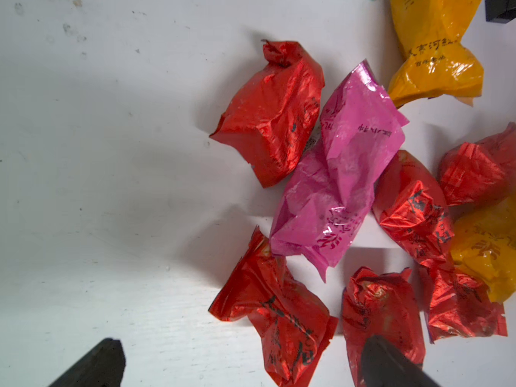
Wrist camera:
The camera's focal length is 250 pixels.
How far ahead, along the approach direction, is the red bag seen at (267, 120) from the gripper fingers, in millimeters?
84
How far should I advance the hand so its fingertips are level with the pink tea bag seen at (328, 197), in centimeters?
7.0
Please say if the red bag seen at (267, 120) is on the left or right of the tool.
right
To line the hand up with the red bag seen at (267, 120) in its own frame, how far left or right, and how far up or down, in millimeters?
12 right; 64 up
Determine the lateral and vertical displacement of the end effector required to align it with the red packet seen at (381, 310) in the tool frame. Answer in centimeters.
9.5 right; 5.5 down
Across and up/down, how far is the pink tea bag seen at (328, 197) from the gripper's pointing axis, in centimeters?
4.7 right; 2.6 up
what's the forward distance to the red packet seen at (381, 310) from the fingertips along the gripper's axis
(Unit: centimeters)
6.5
